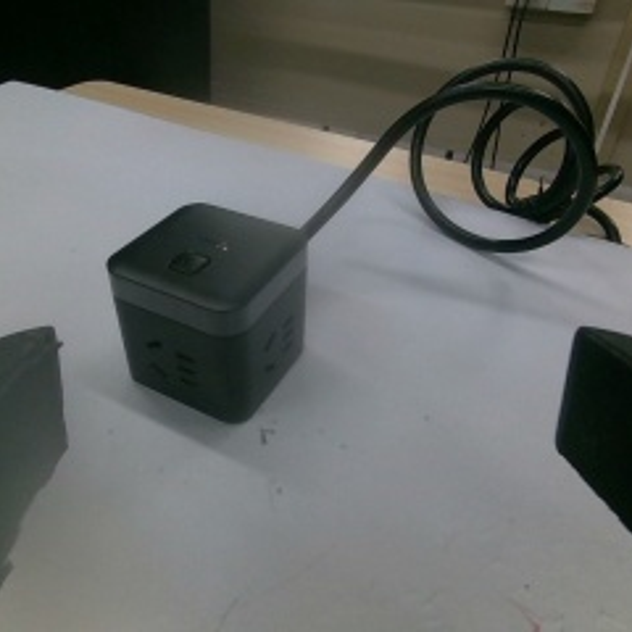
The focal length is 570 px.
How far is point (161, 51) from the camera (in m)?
1.087
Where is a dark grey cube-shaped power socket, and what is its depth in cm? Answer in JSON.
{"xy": [209, 272], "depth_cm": 20.1}
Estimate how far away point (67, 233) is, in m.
0.336
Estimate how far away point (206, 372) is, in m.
0.208
